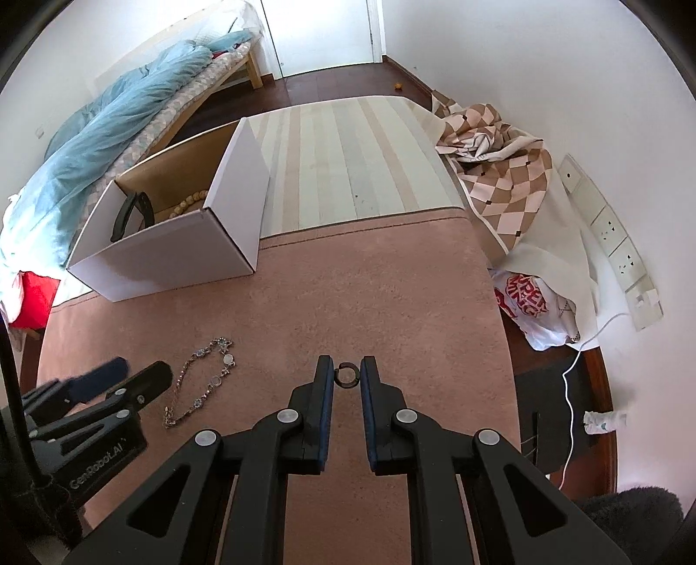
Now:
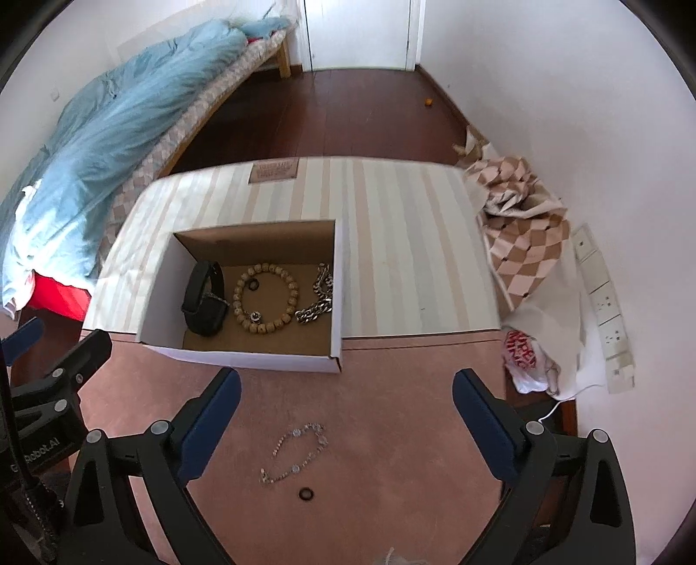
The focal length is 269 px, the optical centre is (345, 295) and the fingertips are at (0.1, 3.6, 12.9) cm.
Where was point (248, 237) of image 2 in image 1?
[174, 164]
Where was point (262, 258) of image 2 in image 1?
[194, 190]
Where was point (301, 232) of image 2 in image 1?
[213, 142]
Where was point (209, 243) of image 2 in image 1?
[143, 182]
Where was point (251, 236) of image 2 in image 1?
[174, 161]
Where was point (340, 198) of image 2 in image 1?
[276, 132]
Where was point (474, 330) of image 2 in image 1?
[425, 209]
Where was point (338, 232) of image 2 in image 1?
[239, 123]
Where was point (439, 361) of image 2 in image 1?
[380, 244]
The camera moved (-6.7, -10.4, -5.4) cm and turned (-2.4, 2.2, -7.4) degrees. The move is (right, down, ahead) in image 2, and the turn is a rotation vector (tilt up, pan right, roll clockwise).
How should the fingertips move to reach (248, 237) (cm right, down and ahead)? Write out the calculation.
In image 1: (174, 164)
Lens distortion: too large to triangulate
Depth ≈ 24.2 cm
Right of the camera ≈ -9.3 cm
Down from the camera ≈ -5.6 cm
Offset = (right, down, depth) − fingertips = (-9.3, -5.6, 24.2) − (0.1, 3.6, 12.9) = (-9.4, -9.2, 11.3) cm
Between the fingers? no
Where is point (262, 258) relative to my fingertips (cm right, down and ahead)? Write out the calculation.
In image 1: (194, 190)
Lens distortion: too large to triangulate
Depth ≈ 27.7 cm
Right of the camera ≈ -9.0 cm
Down from the camera ≈ -4.0 cm
Offset = (right, down, depth) − fingertips = (-9.0, -4.0, 27.7) − (0.1, 3.6, 12.9) = (-9.1, -7.6, 14.8) cm
Between the fingers? no
